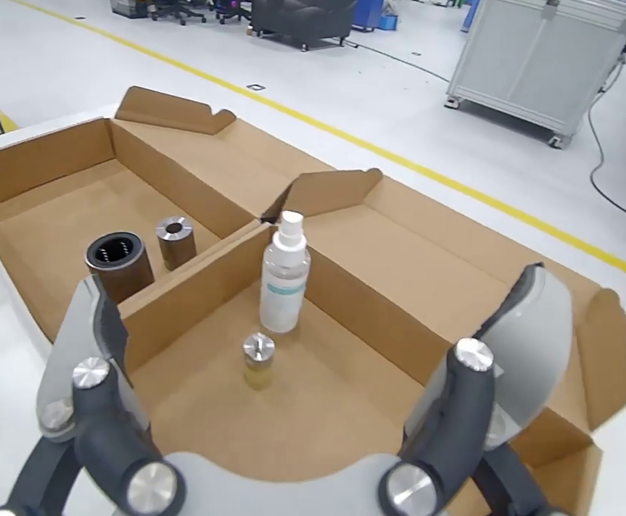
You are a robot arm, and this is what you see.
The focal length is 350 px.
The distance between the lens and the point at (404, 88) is 308.9cm.
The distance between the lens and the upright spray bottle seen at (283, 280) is 28.8cm.
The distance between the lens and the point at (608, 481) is 29.5cm.
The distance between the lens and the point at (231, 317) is 35.3cm.
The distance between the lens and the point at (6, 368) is 28.6cm.
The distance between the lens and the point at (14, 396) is 27.3cm.
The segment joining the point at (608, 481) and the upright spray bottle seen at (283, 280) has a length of 33.7cm.
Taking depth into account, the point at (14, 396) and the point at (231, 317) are 19.4cm apart.
